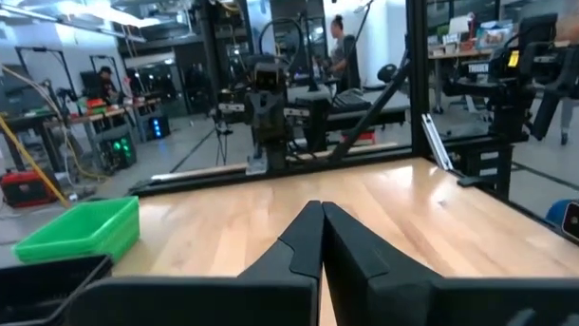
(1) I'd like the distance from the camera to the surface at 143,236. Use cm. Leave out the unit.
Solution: 55.9
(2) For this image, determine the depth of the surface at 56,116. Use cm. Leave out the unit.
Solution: 346.2
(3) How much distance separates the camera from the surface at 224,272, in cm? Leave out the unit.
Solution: 42.1
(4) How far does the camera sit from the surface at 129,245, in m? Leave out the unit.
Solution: 0.520
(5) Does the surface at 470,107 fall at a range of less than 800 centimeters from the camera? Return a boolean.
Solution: true
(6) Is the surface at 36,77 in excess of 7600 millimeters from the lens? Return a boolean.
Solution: false
